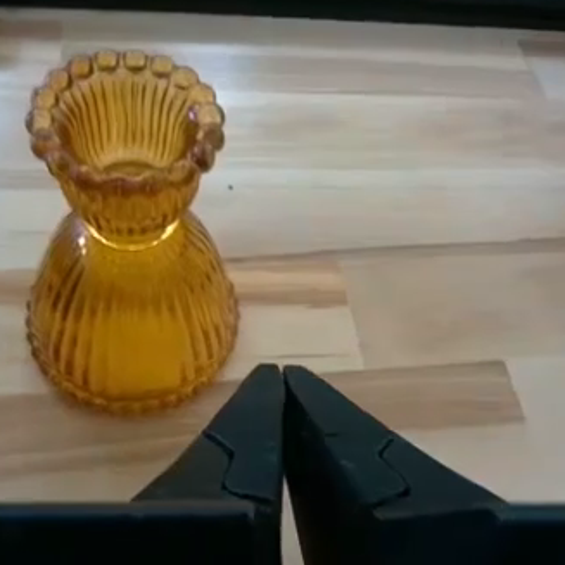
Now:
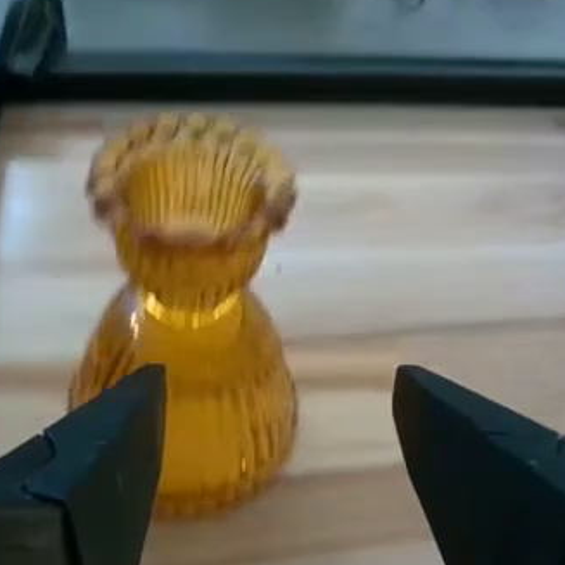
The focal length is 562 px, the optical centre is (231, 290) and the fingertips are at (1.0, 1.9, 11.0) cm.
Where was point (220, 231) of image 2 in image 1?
[152, 169]
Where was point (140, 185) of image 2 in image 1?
[80, 121]
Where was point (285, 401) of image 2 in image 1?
[225, 315]
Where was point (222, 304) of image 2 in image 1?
[158, 231]
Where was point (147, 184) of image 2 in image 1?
[87, 120]
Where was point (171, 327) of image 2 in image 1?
[114, 250]
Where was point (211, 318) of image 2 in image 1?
[149, 243]
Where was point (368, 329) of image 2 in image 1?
[310, 249]
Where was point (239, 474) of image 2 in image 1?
[180, 379]
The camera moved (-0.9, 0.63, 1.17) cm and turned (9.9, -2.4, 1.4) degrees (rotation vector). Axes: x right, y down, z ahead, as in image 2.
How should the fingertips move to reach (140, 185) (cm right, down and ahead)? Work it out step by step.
Same point in image 1: (80, 121)
Lens distortion: small
With the camera's turn undone = (80, 121) rotated by (-9.9, 2.4, -1.4) degrees = (107, 227)
Parallax in y = 227 - 185 = 42 px
Pixels from centre = 227 - 290 = -63 px
Depth = (focal length * move down - pixels from centre * move ahead) / parallax = (562 * 0.63 - (-63) * 1.17) / 42 = (354.06 - (-73.71)) / 42 = 427.77 / 42 = 10.2 cm
Right of the camera = (x - centre x) * depth / focal length = (140 - 231) * 10.2 / 562 = -1.7 cm
Down from the camera = (y - centre y) * depth / focal length = (185 - 290) * 10.2 / 562 = -1.9 cm
From the fingertips = (right, down, depth) - fingertips = (-1.7, -1.9, 10.2) - (1.0, 1.9, 11.0) = (-2.7, -3.8, -0.8) cm
Between the fingers? no
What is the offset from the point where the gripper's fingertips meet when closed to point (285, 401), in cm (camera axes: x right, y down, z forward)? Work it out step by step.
Same point in image 1: (225, 315)
Lens distortion: small
With the camera's turn undone = (225, 315) rotated by (-9.9, 2.4, -1.4) degrees = (251, 414)
Parallax in x = 251 - 285 = -34 px
Pixels from centre = 251 - 231 = 20 px
Depth = (focal length * move right - pixels from centre * move ahead) / parallax = (562 * (-0.9) - 20 * 1.17) / (-34) = (-505.8 - 23.4) / (-34) = -529.2 / (-34) = 15.6 cm
Right of the camera = (x - centre x) * depth / focal length = (285 - 231) * 15.6 / 562 = 1.5 cm
Down from the camera = (y - centre y) * depth / focal length = (401 - 290) * 15.6 / 562 = 3.1 cm
From the fingertips = (right, down, depth) - fingertips = (1.5, 3.1, 15.6) - (1.0, 1.9, 11.0) = (0.5, 1.2, 4.6) cm
Between the fingers? no
